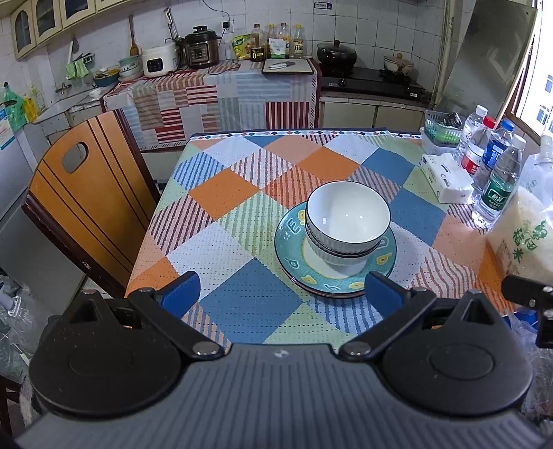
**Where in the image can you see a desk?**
(241, 193)

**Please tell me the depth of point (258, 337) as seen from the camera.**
13.6 inches.

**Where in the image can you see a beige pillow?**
I can't see the beige pillow here.

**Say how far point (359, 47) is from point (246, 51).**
The distance is about 30.7 inches.

